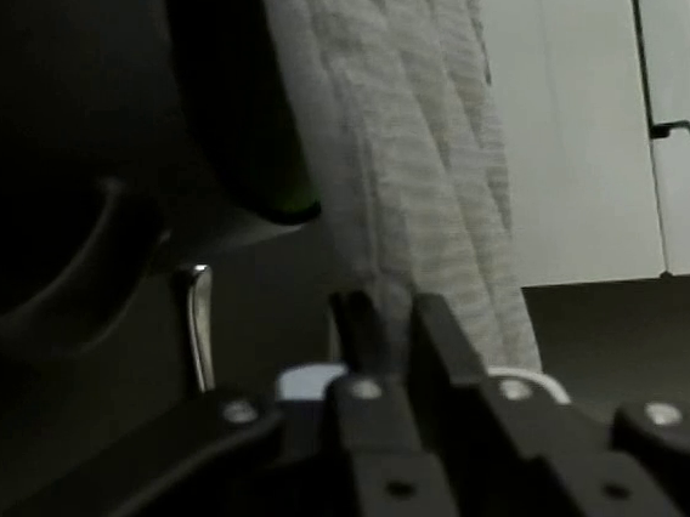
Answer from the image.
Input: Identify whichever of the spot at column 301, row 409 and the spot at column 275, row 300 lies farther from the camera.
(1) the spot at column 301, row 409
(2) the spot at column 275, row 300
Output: 2
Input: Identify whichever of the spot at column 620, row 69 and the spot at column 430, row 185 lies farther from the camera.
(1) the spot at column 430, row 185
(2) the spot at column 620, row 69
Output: 2
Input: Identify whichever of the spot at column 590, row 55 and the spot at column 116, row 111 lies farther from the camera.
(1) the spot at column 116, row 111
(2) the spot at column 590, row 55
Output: 2
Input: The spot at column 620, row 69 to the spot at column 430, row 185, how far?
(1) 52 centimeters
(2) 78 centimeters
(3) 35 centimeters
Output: 1
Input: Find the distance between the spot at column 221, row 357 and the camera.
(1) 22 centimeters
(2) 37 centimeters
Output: 2
